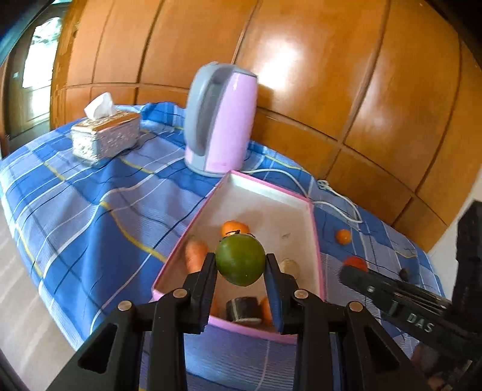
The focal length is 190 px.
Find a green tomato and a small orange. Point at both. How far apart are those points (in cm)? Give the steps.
Green tomato: pixel (240, 254), depth ≈ 10.4 cm
Small orange: pixel (230, 227), depth ≈ 24.8 cm
Offset across the image ≈ 1.3 cm
Depth offset = 24.8 - 10.4 = 14.4 cm
Total distance = sqrt(offset across the image^2 + depth offset^2) = sqrt(1.3^2 + 14.4^2) = 14.5 cm
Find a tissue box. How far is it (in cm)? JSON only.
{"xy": [101, 139], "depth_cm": 29.5}
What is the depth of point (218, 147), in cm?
36.1
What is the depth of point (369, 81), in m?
0.34
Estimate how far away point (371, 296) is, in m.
0.11
